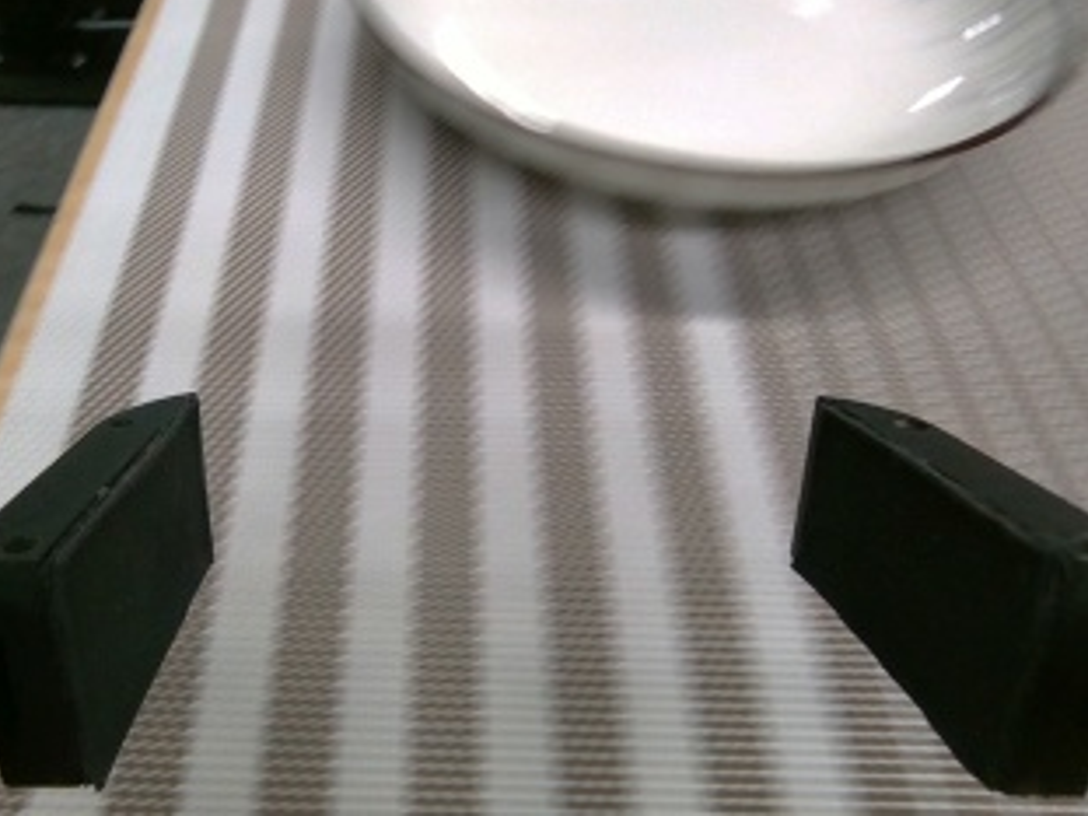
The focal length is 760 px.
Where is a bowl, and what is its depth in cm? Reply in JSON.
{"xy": [687, 89], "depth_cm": 20.3}
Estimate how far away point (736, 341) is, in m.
0.162
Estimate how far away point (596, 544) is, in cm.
13.6
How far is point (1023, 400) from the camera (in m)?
0.155
